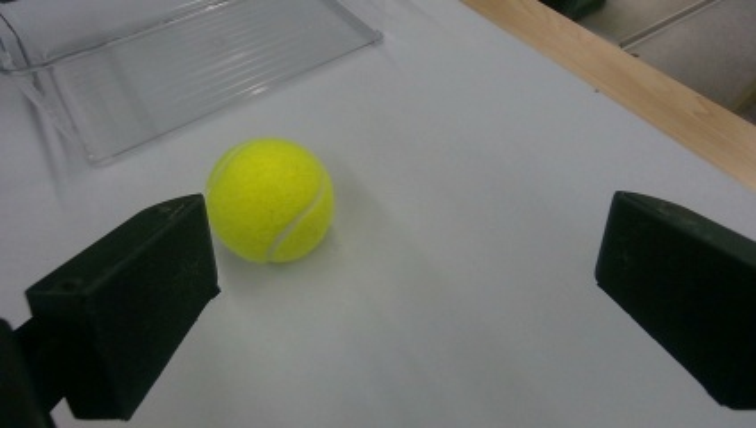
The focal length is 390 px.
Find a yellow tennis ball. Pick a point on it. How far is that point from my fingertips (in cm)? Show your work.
Where the fingertips would meet: pixel (408, 236), depth ≈ 11.2 cm
Yellow tennis ball: pixel (268, 191), depth ≈ 18.4 cm
Forward = object depth − fingertip depth = 18.4 − 11.2 = 7.2 cm
Right of the fingertips ≈ -6.1 cm
Down from the fingertips ≈ -1.7 cm
Distance = √(forward² + right² + down²) = √(7.2² + (-6.1)² + (-1.7)²) = 9.6 cm
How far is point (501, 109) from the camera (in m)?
0.301
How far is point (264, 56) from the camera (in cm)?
33.7
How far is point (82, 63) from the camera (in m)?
0.330
